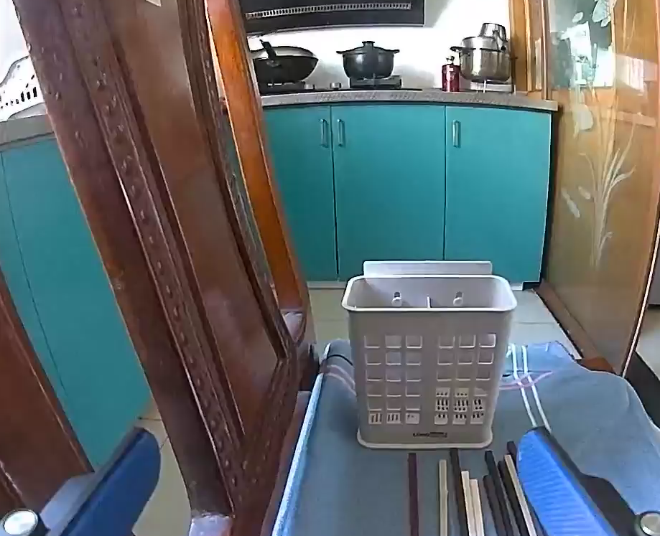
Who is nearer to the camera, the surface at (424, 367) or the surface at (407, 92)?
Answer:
surface at (424, 367)
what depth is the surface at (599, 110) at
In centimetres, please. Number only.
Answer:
114.8
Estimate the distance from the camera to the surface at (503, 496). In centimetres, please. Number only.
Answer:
32.5
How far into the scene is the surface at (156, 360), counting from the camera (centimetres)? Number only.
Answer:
21.9
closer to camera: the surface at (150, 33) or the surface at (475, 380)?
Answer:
surface at (150, 33)
